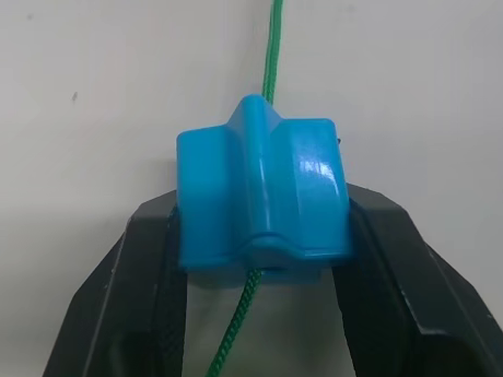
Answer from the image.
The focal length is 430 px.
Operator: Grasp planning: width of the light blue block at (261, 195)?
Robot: approx. 1.3 inches
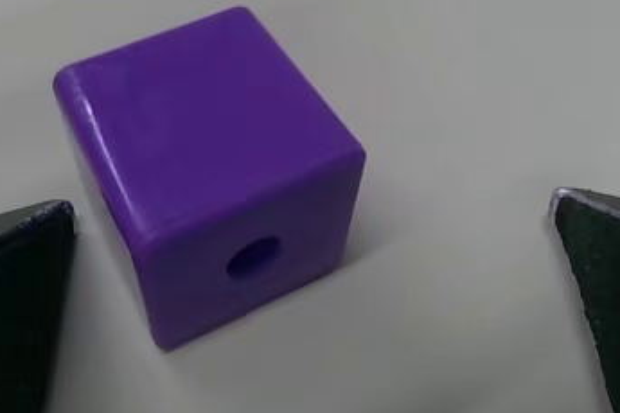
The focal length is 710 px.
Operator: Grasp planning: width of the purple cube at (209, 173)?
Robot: approx. 1.2 inches
